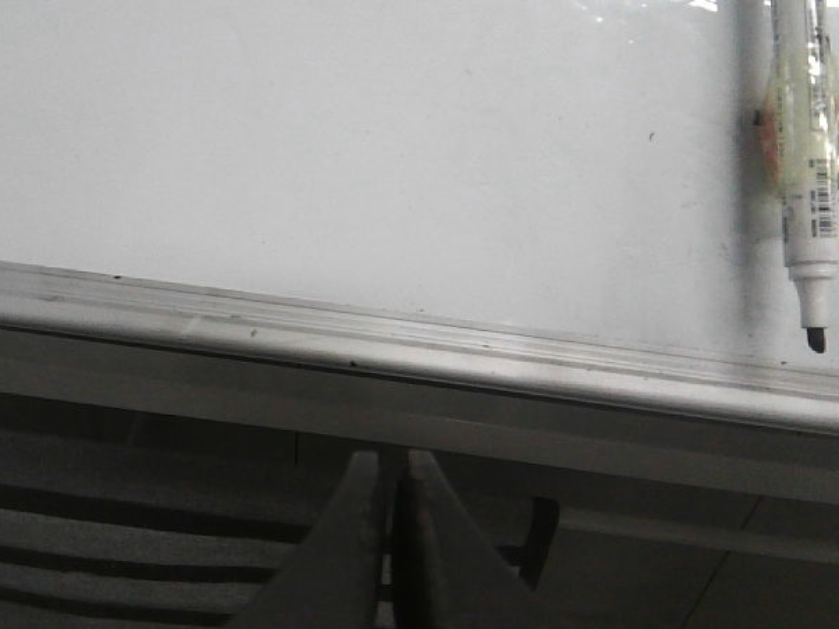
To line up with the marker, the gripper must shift right.
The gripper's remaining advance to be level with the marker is 130 mm.
